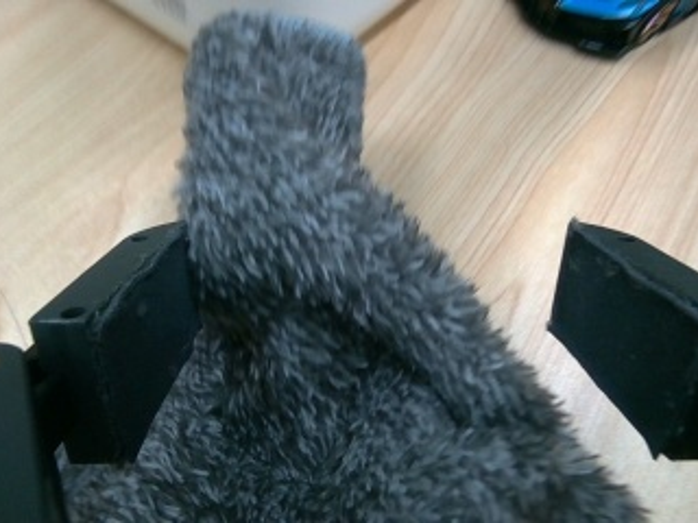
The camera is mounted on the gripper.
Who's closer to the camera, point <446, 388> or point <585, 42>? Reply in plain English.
Should be point <446, 388>.
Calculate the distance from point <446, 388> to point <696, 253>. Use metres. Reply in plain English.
roughly 0.123 m
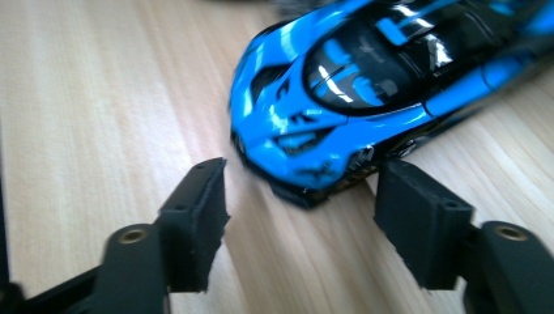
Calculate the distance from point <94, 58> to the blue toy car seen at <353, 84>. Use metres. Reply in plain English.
roughly 0.135 m
